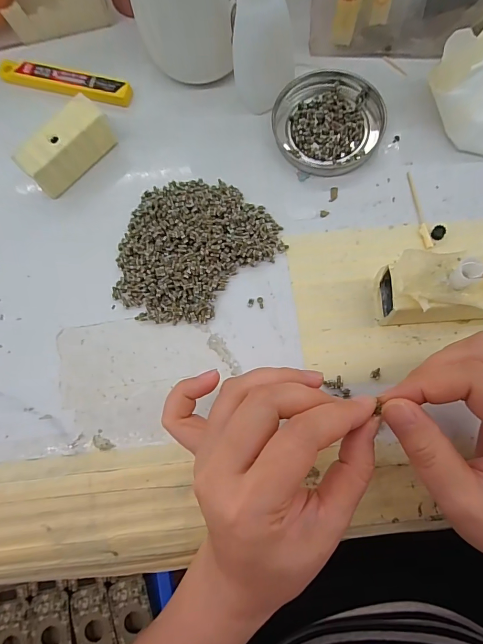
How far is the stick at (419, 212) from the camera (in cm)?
25.9
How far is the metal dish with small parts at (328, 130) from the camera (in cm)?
27.0
